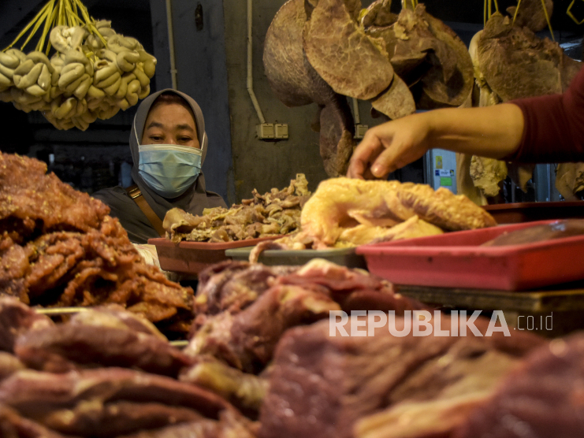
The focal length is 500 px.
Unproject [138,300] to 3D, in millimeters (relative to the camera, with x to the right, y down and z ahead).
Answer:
(-349, 185, 1121)

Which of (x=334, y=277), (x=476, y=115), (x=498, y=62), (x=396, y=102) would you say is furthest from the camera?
(x=498, y=62)

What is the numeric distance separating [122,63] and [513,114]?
6.69 ft

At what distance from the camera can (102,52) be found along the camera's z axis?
108 inches

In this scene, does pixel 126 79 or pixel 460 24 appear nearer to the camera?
pixel 126 79

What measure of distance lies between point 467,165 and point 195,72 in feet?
10.4

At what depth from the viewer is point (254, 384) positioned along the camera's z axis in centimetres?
56

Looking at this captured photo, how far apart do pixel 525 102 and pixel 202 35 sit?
3.99 meters

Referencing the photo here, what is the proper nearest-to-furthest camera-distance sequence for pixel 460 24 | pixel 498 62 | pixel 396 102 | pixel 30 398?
1. pixel 30 398
2. pixel 396 102
3. pixel 498 62
4. pixel 460 24

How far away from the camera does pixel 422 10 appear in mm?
2733

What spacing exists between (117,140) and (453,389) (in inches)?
474

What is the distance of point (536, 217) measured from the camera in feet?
8.23

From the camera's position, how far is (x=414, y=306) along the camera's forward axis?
2.31 ft

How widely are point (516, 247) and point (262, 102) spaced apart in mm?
4577

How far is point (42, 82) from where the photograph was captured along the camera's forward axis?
256cm

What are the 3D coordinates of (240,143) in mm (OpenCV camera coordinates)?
(-521, -765, 5025)

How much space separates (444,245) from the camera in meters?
1.08

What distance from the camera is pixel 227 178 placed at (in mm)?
5062

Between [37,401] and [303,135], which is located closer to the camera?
[37,401]

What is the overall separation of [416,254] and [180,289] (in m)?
0.60

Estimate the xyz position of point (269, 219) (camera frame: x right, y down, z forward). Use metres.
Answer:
(-0.10, 0.00, 2.15)

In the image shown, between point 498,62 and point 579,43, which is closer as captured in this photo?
point 498,62

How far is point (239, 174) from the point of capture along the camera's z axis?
198 inches
